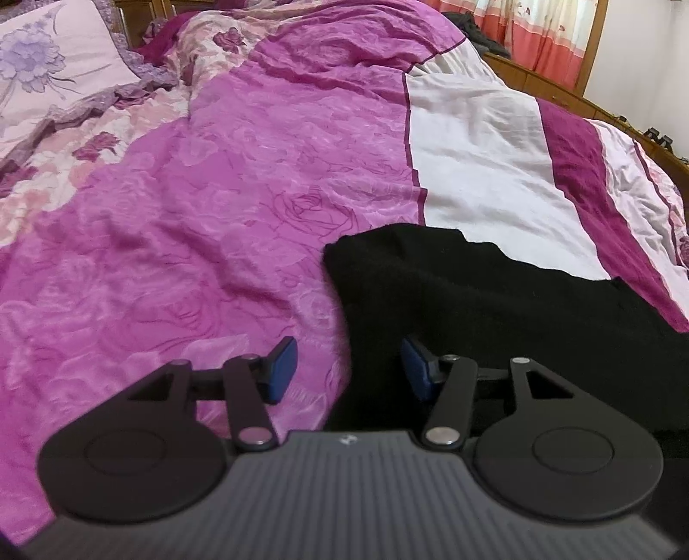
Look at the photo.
Question: If you stretched a string from the black garment located at (495, 310) straight to the spot at (549, 104), how long would it be? Measure in cm.
Answer: 60.5 centimeters

Question: Can you tell how far the black garment located at (495, 310) is from the camera? Measure in cm.
Answer: 20.3 centimeters

Question: The spot at (387, 220) to the spot at (109, 334), how far? Measure in cm.
Answer: 25.9 centimeters

Question: I want to know how far the spot at (549, 104) is from the camera. Measure in cm.
Answer: 53.3 centimeters

Question: The spot at (439, 24) or the spot at (595, 153): which one is farther away from the camera?
Answer: The spot at (439, 24)

Question: Compute the depth of the spot at (251, 119) in camera coordinates. Measure in cm.
Answer: 44.1 centimeters

